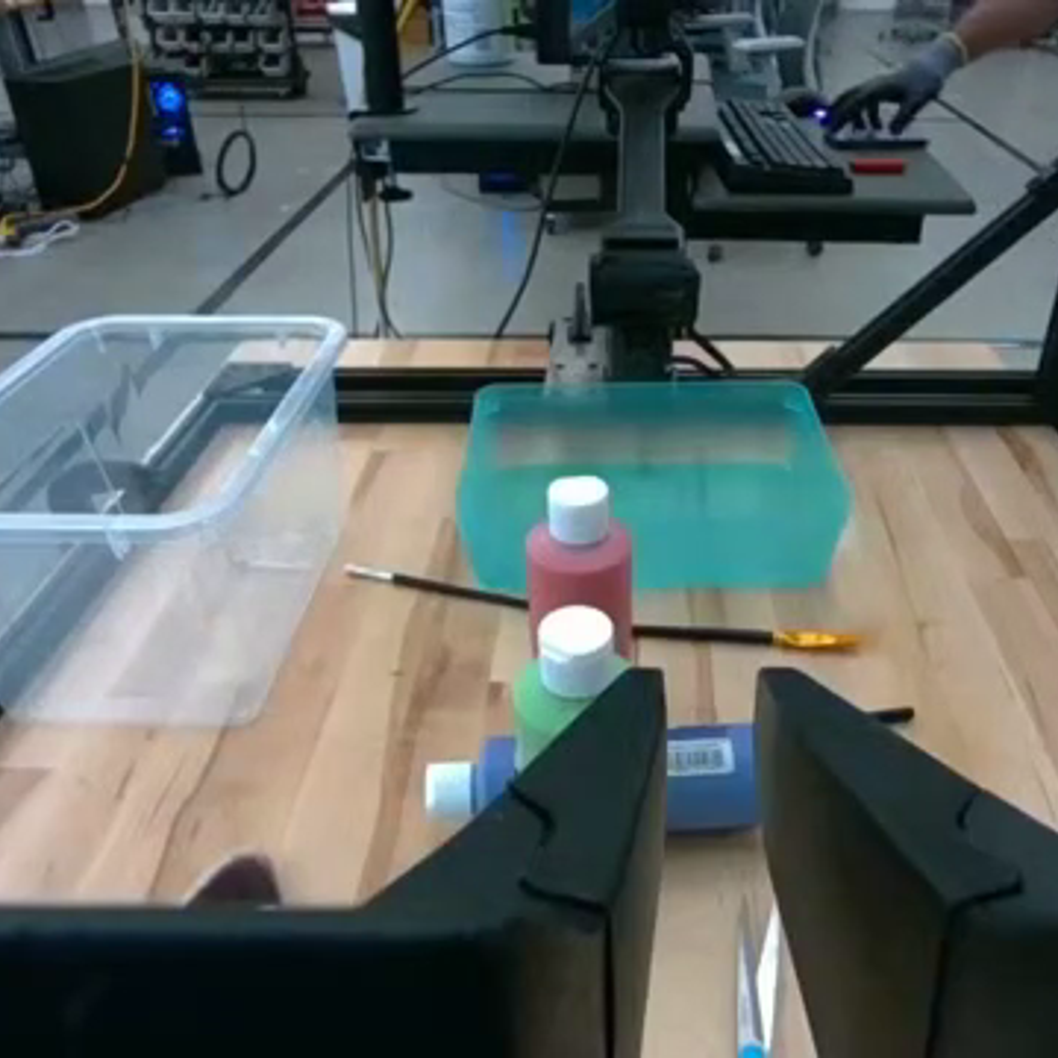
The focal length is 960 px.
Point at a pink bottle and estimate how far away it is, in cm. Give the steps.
Pixel: (577, 542)
Opposite edges: (526, 569), (629, 566)
Span in the image = sqrt((629 - 526)^2 + (569 - 566)^2) = 103 px
Real span ≈ 4.7 cm
Depth = focal length * real span / span in the image = 960 * 4.7 / 103 = 43.8 cm
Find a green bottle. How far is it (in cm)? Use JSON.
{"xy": [577, 662], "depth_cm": 33.4}
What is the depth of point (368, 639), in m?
0.589
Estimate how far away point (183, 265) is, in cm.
367.7
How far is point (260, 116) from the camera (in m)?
5.438
